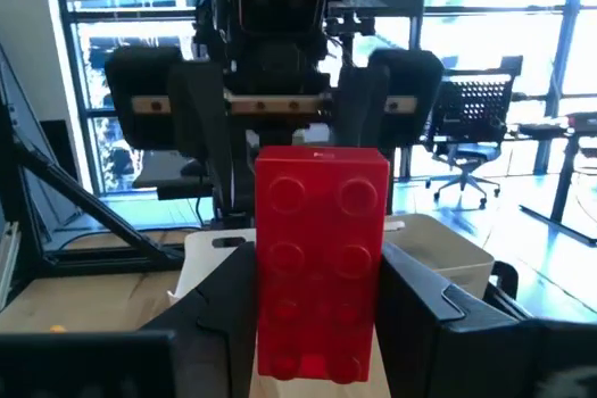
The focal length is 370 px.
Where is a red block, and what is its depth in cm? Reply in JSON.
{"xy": [320, 183], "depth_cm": 8.7}
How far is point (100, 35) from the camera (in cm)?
322.8
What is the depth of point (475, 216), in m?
3.136
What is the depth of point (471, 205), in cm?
337.0
